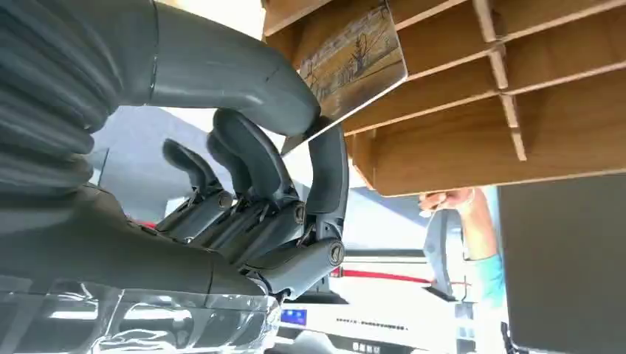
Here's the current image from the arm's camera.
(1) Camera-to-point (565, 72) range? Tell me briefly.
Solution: Close to 14.6 cm.
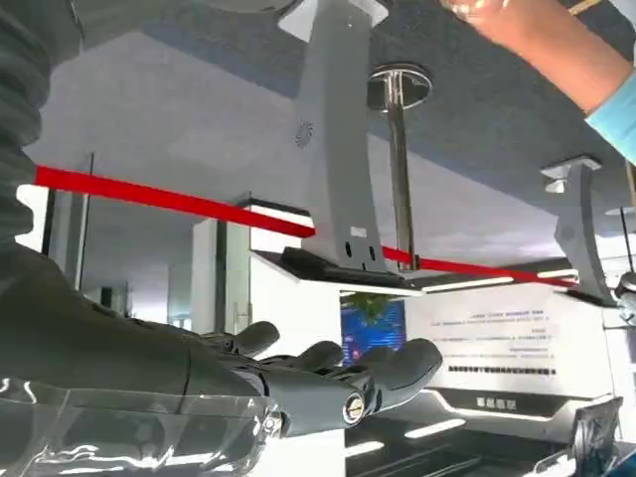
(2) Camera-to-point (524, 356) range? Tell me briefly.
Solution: Close to 704.8 cm.
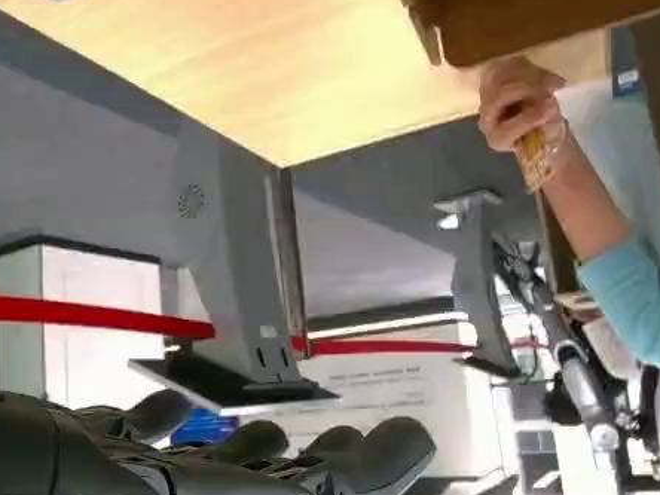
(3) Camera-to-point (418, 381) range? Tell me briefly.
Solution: Close to 808.1 cm.
